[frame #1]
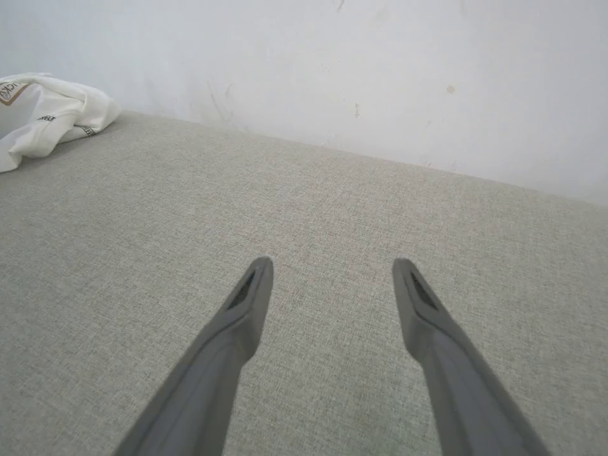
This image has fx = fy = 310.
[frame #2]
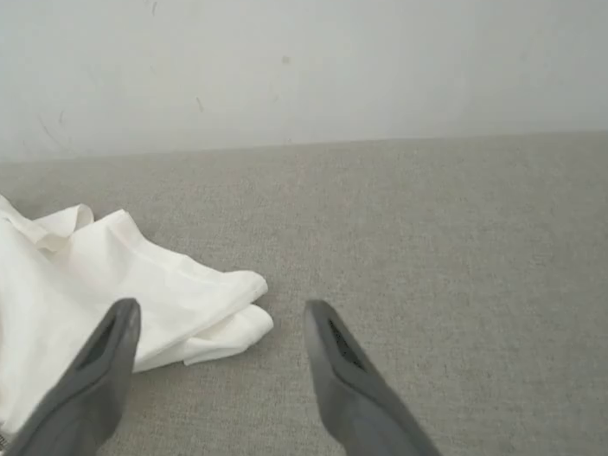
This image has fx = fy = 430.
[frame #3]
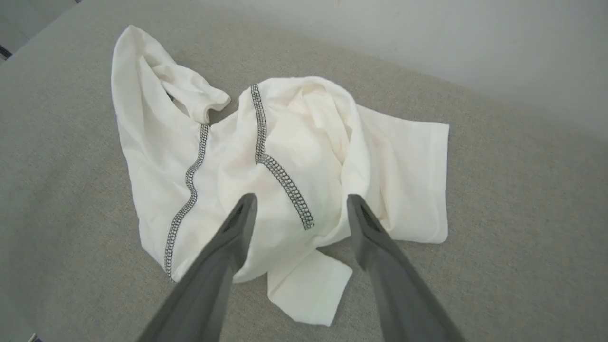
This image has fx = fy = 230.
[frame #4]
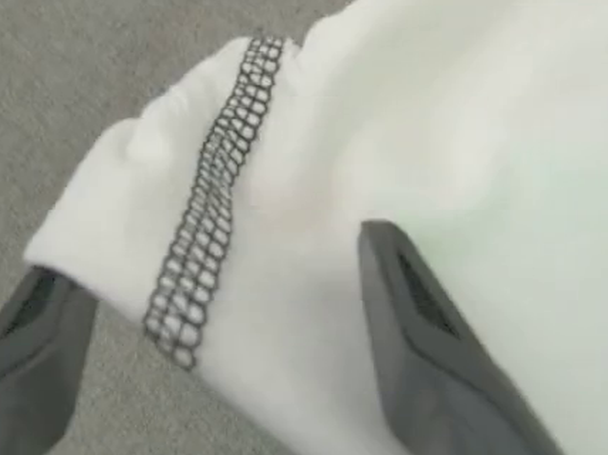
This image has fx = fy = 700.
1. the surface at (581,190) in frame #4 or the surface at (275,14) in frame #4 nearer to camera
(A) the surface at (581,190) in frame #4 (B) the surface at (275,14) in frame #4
A
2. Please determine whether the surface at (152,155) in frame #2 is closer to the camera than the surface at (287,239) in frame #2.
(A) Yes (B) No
B
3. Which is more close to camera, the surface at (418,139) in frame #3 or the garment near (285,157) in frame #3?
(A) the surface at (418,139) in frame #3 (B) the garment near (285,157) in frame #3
B
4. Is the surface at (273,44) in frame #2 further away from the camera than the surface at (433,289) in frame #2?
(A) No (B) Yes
B
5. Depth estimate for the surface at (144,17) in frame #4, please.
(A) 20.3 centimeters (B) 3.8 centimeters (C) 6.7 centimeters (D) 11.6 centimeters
A
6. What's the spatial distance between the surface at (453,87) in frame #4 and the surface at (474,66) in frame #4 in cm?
0.8 centimeters
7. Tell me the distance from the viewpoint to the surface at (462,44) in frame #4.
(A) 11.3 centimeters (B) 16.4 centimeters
B
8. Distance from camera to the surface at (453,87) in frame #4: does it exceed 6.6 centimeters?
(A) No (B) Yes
B
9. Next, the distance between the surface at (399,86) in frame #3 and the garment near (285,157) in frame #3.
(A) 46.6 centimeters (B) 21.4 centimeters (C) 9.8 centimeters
B
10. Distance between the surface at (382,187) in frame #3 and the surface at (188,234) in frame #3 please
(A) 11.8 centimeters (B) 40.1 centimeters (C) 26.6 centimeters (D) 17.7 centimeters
D
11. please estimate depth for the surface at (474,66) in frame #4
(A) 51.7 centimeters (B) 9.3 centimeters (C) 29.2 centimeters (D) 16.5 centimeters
D
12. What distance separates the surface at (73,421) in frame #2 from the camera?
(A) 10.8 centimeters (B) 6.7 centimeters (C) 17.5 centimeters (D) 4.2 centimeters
B
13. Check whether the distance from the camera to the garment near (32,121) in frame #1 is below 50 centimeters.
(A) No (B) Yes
B
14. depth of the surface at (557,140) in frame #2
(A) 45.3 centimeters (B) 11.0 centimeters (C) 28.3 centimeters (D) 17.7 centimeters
A
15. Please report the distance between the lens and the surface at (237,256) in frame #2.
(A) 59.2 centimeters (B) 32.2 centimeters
B
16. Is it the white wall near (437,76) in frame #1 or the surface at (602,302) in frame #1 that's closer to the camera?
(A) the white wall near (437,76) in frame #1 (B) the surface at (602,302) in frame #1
B
